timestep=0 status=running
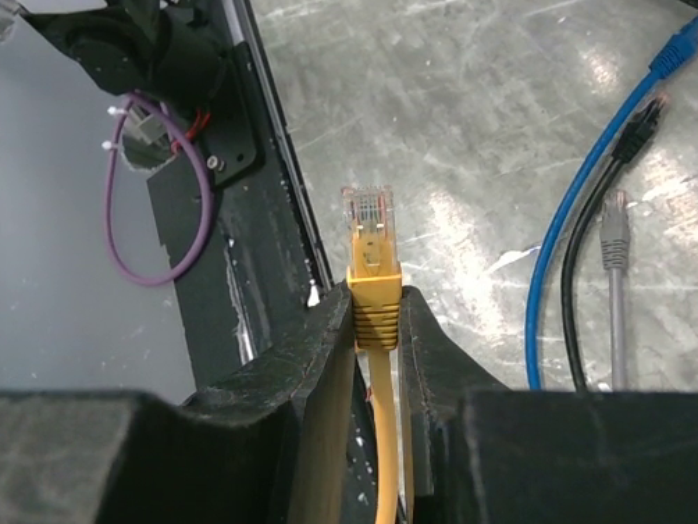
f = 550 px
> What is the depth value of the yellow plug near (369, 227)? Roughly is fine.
~132 mm.
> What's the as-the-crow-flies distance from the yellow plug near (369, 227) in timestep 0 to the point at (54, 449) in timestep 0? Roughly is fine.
~102 mm.
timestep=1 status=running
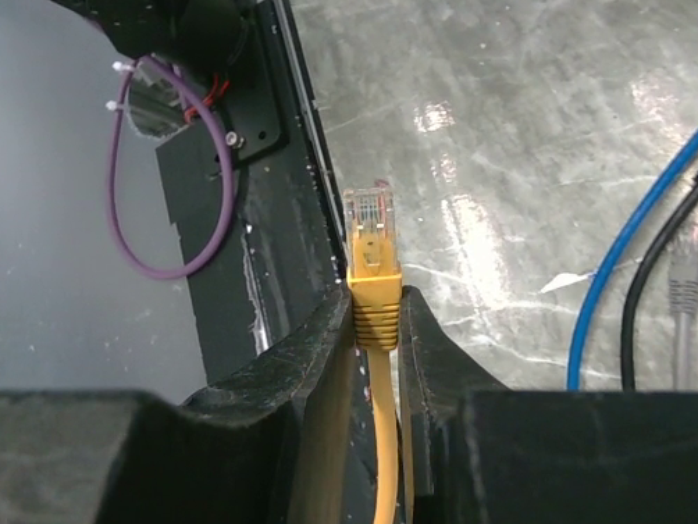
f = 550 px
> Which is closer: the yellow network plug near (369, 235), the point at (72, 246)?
The yellow network plug near (369, 235).
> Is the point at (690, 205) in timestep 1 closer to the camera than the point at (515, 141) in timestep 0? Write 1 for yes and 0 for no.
1
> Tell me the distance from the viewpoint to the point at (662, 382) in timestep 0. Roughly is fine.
~264 mm.
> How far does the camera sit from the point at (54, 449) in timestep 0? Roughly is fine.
~34 mm.
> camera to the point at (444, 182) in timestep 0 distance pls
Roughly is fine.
~343 mm.
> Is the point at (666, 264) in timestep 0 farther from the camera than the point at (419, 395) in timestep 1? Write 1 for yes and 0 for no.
1
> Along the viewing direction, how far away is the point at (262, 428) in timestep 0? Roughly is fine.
~52 mm.
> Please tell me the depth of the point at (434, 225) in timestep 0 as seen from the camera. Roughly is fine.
~342 mm.
